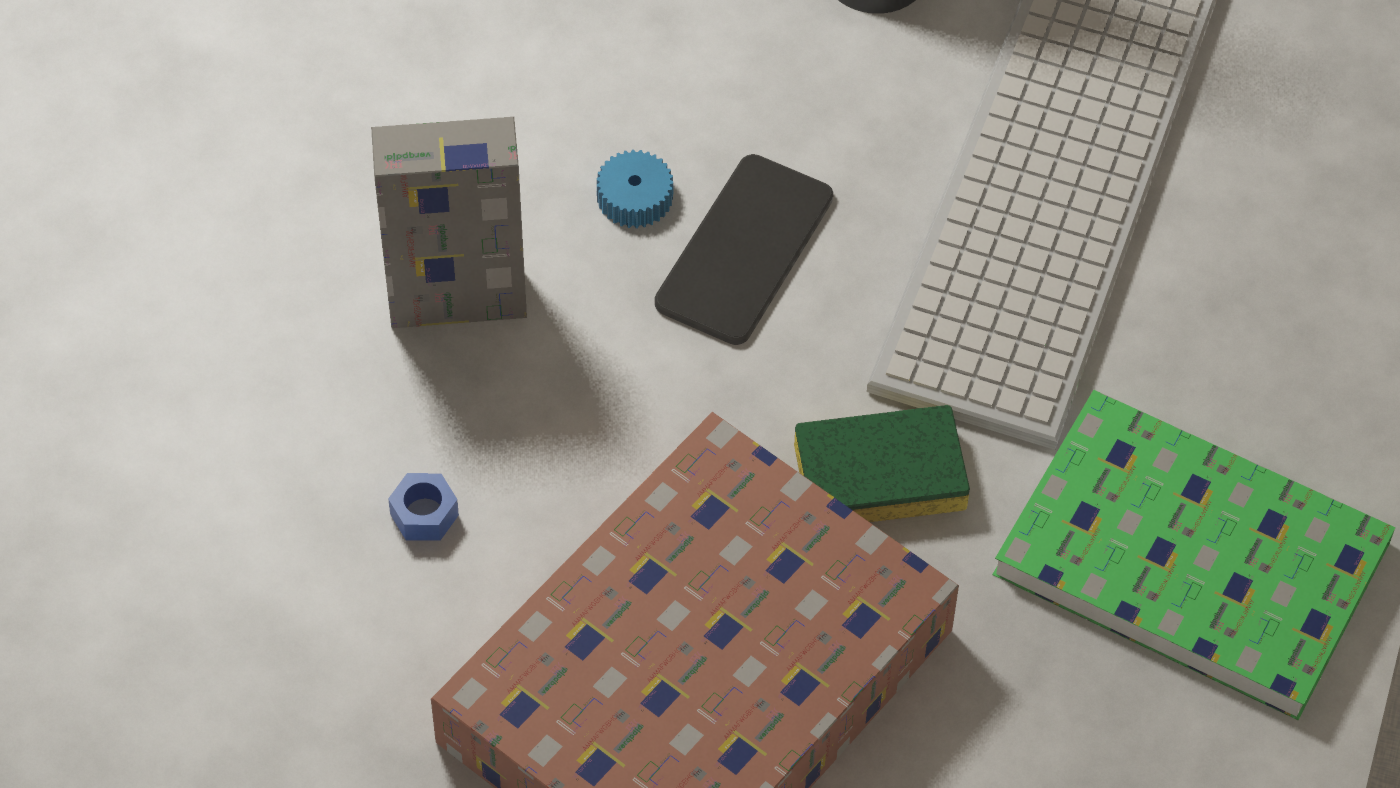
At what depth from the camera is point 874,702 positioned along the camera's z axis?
218.4 centimetres

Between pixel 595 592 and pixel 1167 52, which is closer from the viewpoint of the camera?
pixel 595 592

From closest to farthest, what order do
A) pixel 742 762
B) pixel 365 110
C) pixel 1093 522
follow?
1. pixel 742 762
2. pixel 1093 522
3. pixel 365 110

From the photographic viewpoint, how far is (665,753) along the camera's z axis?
6.965ft

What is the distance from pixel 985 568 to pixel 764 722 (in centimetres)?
21.2

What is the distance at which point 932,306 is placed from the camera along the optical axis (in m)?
2.351

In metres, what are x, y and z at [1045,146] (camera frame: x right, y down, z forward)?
(0.237, -0.170, 2.423)

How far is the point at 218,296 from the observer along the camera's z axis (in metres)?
2.369

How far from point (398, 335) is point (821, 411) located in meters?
0.287

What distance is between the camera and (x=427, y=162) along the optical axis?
2217 millimetres

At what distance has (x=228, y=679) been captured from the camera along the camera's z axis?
7.264ft

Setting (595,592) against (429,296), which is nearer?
(595,592)

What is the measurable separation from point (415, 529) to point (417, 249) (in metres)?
0.182

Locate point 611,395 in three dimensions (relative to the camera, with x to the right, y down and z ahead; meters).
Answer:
(-0.058, 0.001, 2.331)

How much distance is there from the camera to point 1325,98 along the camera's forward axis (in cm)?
247.0

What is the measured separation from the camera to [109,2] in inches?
98.55

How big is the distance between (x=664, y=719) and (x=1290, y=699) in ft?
1.291
